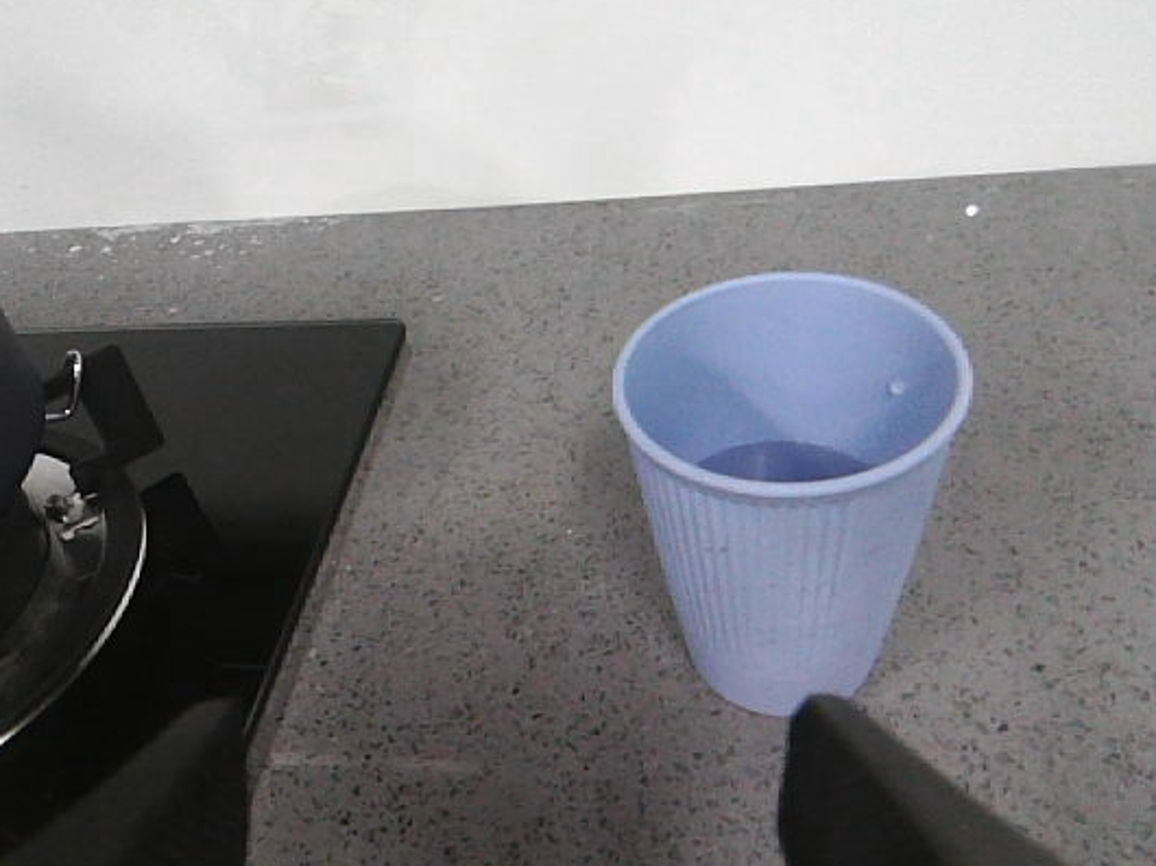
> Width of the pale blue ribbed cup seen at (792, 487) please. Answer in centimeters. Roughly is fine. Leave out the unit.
7
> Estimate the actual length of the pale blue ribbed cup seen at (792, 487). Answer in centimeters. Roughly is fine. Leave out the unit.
11
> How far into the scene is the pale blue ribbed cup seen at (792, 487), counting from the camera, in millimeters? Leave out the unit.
229
